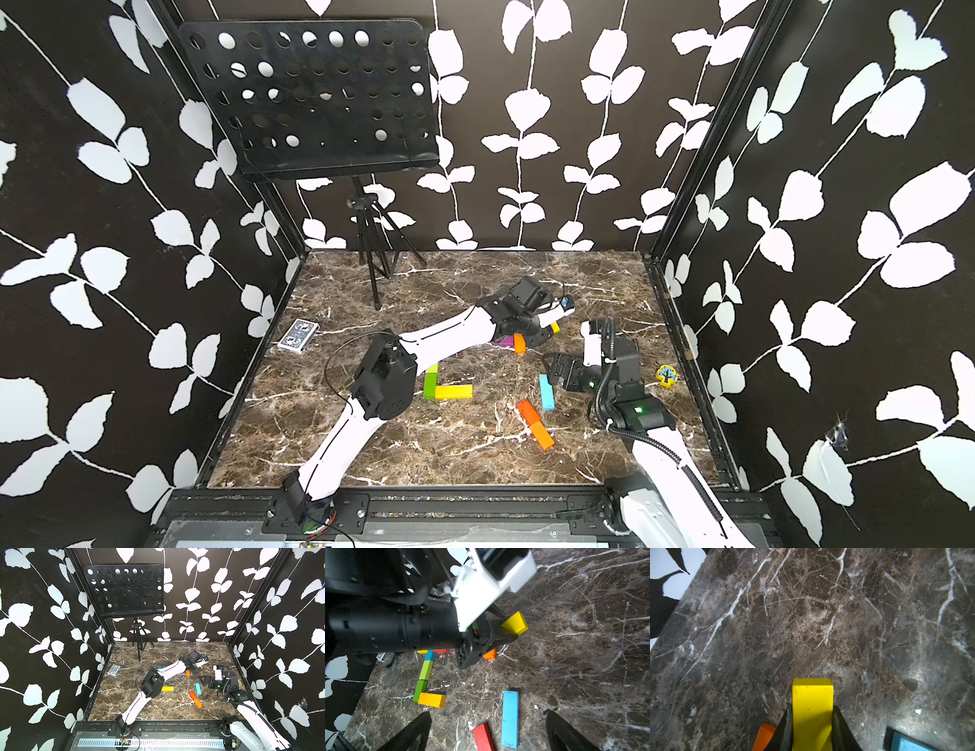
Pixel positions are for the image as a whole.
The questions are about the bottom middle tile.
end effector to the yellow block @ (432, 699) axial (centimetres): 16
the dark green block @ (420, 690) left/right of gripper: left
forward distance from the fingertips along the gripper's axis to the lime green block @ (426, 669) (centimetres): 24
